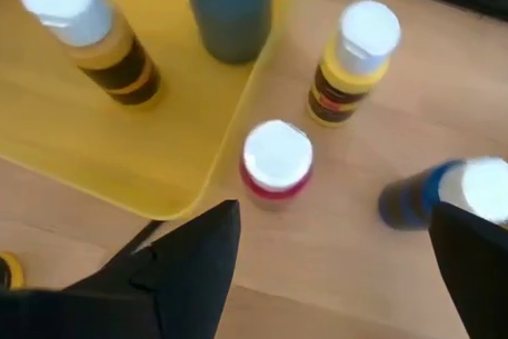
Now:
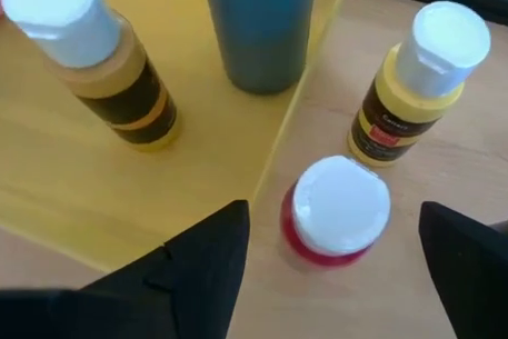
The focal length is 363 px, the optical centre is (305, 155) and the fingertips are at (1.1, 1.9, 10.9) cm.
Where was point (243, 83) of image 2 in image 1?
[217, 55]
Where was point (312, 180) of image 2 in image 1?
[256, 138]
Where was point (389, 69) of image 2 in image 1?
[328, 51]
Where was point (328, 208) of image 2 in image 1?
[268, 157]
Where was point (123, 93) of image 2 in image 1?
[116, 66]
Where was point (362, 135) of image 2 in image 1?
[314, 100]
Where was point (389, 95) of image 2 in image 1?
[329, 72]
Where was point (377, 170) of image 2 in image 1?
[316, 130]
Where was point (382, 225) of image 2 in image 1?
[306, 168]
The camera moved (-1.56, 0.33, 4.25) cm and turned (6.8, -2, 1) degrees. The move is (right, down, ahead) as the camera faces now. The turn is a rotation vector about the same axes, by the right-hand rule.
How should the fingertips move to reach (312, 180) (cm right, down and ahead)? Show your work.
In image 1: (256, 138)
Lens distortion: small
With the camera's turn undone = (256, 138) rotated by (-6.8, 2, -1) degrees = (269, 182)
Shift in x = 269 - 312 = -43 px
Pixels from centre = 269 - 305 = -36 px
Depth = (focal length * move right - pixels from centre * move ahead) / shift = (363 * (-1.56) - (-36) * 4.25) / (-43) = (-566.28 - (-153)) / (-43) = -413.28 / (-43) = 9.6 cm
Right of the camera = (x - centre x) * depth / focal length = (312 - 305) * 9.6 / 363 = 0.2 cm
Down from the camera = (y - centre y) * depth / focal length = (180 - 155) * 9.6 / 363 = 0.7 cm
From the fingertips = (right, down, depth) - fingertips = (0.2, 0.7, 9.6) - (1.1, 1.9, 10.9) = (-0.9, -1.2, -1.3) cm
Between the fingers? maybe
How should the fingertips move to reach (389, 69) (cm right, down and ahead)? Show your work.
In image 1: (328, 51)
Lens distortion: small
With the camera's turn undone = (328, 51) rotated by (-6.8, 2, -1) degrees = (339, 96)
Shift in x = 339 - 389 = -50 px
Pixels from centre = 339 - 305 = 34 px
Depth = (focal length * move right - pixels from centre * move ahead) / shift = (363 * (-1.56) - 34 * 4.25) / (-50) = (-566.28 - 144.5) / (-50) = -710.78 / (-50) = 14.2 cm
Right of the camera = (x - centre x) * depth / focal length = (389 - 305) * 14.2 / 363 = 3.3 cm
Down from the camera = (y - centre y) * depth / focal length = (69 - 155) * 14.2 / 363 = -3.4 cm
From the fingertips = (right, down, depth) - fingertips = (3.3, -3.4, 14.2) - (1.1, 1.9, 10.9) = (2.2, -5.3, 3.3) cm
Between the fingers? no
